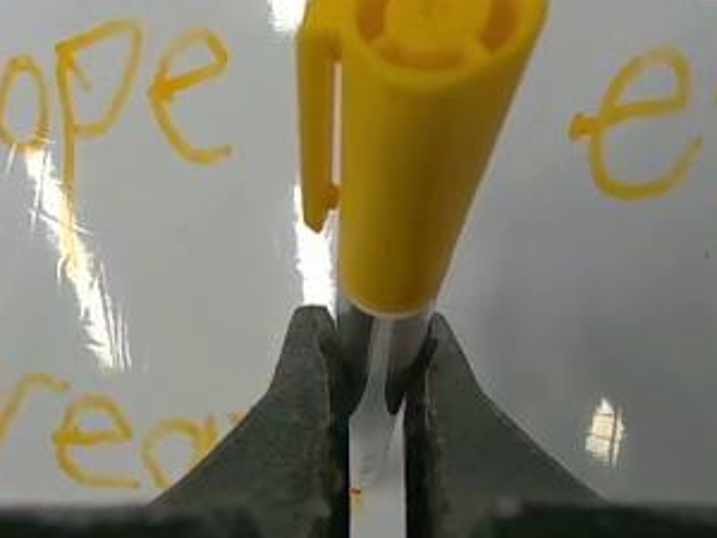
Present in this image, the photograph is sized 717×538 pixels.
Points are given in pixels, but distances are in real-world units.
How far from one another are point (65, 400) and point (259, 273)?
6.3 centimetres

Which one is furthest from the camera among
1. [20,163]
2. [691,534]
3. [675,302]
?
[20,163]

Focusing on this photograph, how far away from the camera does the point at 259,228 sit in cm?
20.5

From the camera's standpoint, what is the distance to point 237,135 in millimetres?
202

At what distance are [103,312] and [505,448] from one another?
15.1 centimetres

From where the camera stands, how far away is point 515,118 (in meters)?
0.182

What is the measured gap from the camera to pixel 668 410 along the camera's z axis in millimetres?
183

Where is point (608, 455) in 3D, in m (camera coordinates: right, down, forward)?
(0.051, 0.038, 0.189)

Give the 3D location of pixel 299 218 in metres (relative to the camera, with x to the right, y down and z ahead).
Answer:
(-0.012, -0.011, 0.202)

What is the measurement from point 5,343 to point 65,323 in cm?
1.9

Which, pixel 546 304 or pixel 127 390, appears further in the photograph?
pixel 127 390

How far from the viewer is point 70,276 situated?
0.223 meters

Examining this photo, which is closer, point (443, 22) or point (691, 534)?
point (691, 534)

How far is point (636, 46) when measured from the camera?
6.76 inches

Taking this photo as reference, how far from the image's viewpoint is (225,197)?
0.206 m

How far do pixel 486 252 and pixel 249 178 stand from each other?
0.054 meters

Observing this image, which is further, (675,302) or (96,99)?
(96,99)

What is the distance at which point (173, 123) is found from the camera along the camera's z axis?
20.6cm

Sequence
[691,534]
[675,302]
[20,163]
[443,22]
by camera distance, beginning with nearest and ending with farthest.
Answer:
[691,534] → [443,22] → [675,302] → [20,163]

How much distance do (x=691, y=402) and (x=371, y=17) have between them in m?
0.142

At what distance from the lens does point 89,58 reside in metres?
0.209

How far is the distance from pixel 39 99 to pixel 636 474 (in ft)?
0.508

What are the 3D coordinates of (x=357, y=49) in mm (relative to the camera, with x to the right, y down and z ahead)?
(0, -15, 62)
